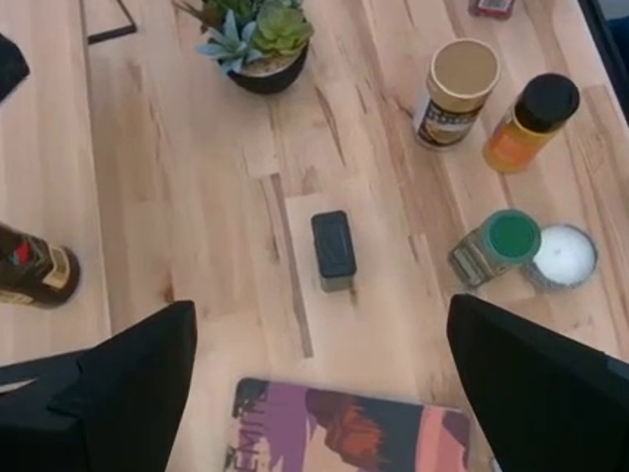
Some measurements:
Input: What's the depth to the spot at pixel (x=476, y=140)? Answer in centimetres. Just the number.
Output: 51.8
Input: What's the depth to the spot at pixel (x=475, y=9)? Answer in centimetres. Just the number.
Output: 54.8
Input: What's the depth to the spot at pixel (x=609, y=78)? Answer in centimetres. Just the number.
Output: 53.1
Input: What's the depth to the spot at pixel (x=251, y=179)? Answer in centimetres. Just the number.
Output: 51.6
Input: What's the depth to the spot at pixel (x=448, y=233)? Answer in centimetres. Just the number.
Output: 49.3
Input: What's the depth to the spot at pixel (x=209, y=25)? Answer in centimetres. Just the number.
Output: 45.7
